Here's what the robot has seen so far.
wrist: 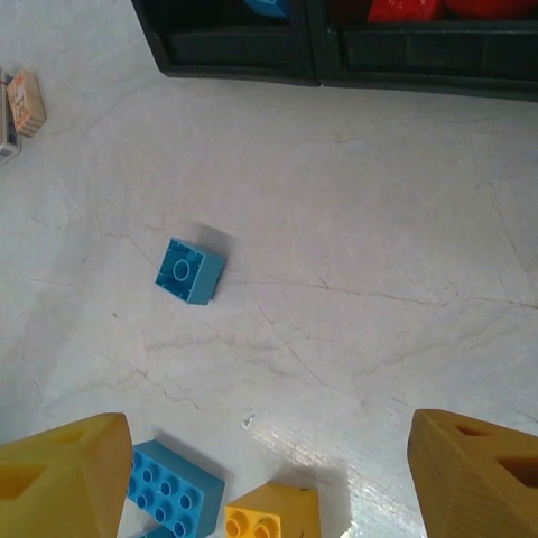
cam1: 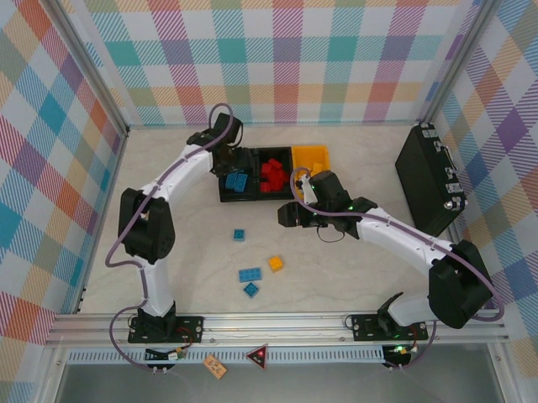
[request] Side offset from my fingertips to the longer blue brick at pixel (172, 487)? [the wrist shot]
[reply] Around 53 millimeters left.
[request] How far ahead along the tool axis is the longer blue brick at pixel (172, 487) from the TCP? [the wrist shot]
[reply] Around 103 millimeters to go.
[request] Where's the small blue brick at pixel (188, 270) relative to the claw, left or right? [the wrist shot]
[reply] Pretty sure it's left.
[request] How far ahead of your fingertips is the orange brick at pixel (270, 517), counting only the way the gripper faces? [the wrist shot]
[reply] Roughly 61 millimeters ahead of the tips.
